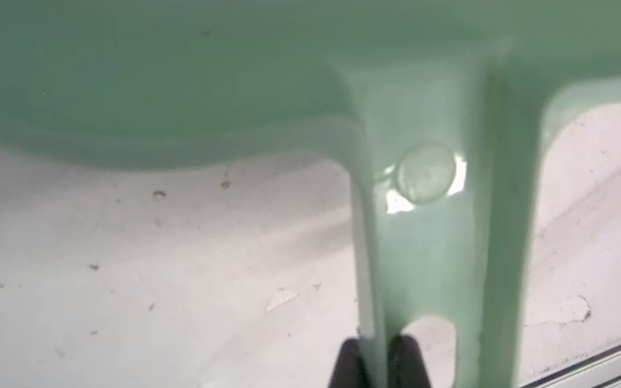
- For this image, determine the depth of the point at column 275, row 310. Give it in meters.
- 0.139m from the camera.
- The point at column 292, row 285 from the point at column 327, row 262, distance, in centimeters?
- I get 1.1cm.
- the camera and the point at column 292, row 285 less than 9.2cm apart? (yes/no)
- No
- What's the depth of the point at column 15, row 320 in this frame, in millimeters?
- Estimated at 126mm.
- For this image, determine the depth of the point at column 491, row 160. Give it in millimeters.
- 74mm.
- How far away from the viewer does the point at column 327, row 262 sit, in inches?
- 5.1in from the camera.
